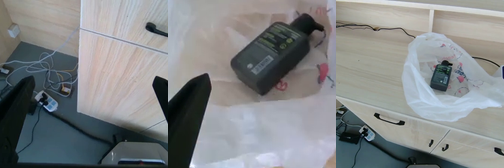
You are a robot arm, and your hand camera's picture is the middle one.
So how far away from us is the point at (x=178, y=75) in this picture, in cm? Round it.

31 cm, roughly.

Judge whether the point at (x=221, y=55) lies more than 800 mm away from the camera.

No

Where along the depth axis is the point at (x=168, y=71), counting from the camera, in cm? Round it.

Maybe 30 cm.

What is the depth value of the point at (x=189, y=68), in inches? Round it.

Looks like 13 in.

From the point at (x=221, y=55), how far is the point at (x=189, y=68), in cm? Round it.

Roughly 5 cm.

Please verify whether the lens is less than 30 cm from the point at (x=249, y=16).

No

